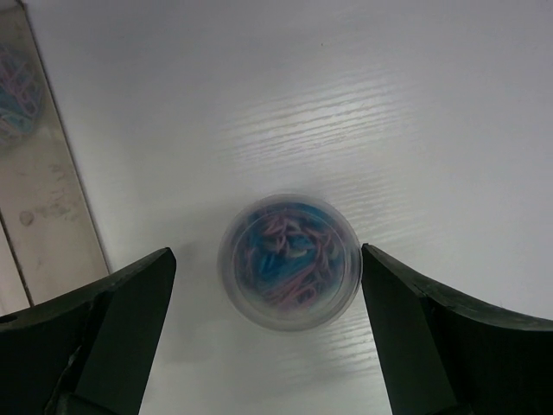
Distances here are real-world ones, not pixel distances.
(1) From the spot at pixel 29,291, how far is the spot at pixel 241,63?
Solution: 6.9 inches
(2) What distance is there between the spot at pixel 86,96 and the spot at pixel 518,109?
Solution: 9.3 inches
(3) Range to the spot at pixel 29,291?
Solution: 7.6 inches
